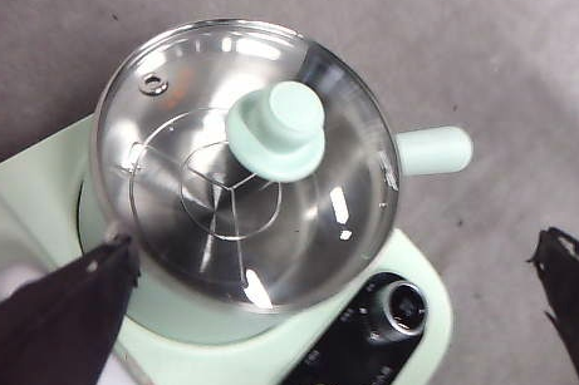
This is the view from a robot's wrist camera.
Query: Would the gripper have to move left or right to meet the lid at (x=244, y=152)?
A. right B. left
Result: B. left
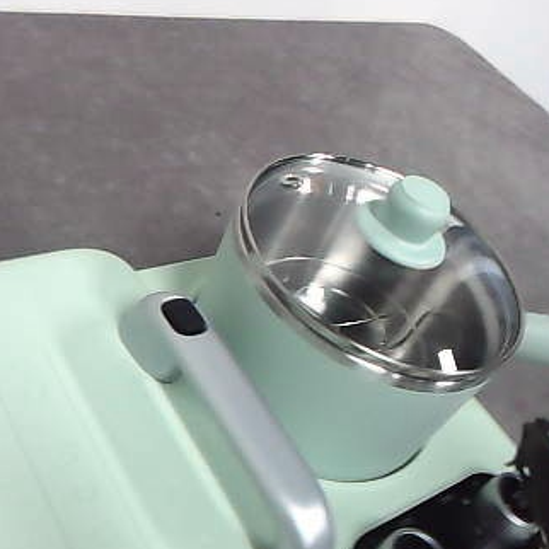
Query: Would the gripper have to move left or right to meet the lid at (x=362, y=253)?
A. left B. right
Result: B. right
